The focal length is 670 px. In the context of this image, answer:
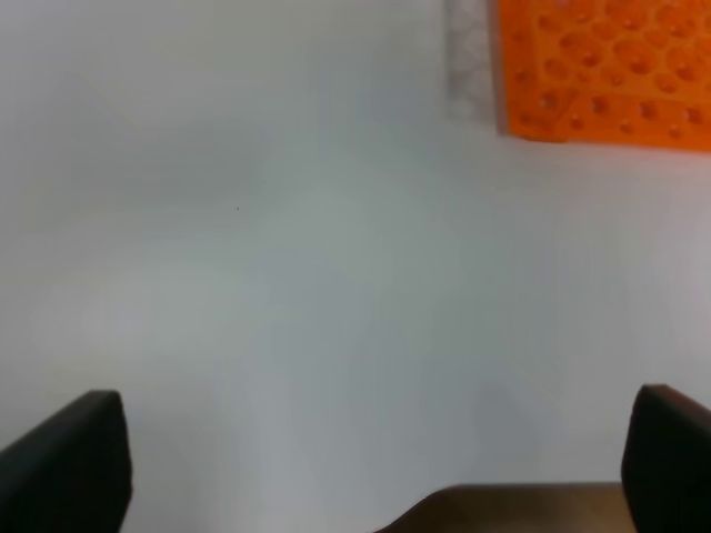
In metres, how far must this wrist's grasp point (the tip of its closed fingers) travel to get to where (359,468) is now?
0.224

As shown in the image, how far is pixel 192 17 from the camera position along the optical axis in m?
0.438

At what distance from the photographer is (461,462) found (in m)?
0.350

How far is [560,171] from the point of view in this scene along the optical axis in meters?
0.452

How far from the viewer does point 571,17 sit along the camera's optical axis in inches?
17.45

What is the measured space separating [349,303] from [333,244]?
0.037 m

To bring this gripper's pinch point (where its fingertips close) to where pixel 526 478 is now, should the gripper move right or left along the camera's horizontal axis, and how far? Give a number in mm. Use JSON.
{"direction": "right", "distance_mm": 82}

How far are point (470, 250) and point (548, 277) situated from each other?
51mm

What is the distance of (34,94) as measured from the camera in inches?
15.33

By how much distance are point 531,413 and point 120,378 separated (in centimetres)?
21.6

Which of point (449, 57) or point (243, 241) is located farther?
point (449, 57)

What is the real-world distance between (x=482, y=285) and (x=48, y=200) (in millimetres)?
247

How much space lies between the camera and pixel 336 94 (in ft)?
1.434

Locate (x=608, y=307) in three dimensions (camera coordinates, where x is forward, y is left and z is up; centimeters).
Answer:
(41.3, -15.0, -2.3)

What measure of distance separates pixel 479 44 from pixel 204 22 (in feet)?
0.624

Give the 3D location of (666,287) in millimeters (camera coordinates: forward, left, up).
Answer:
(430, -192, -11)

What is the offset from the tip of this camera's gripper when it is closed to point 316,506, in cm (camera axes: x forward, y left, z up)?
(20.1, 2.5, -8.4)

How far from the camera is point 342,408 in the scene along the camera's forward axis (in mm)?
349

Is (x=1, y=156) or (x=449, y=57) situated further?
(x=449, y=57)

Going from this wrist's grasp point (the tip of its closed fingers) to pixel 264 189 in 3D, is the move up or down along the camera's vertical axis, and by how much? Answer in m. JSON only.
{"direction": "up", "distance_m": 0.077}

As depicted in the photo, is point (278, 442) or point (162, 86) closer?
point (278, 442)

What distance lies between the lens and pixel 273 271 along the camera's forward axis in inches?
14.73

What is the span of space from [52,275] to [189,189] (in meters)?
0.086

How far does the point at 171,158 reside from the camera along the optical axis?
1.281 feet

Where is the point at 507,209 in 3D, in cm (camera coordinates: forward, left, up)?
(42.9, -9.2, 3.8)
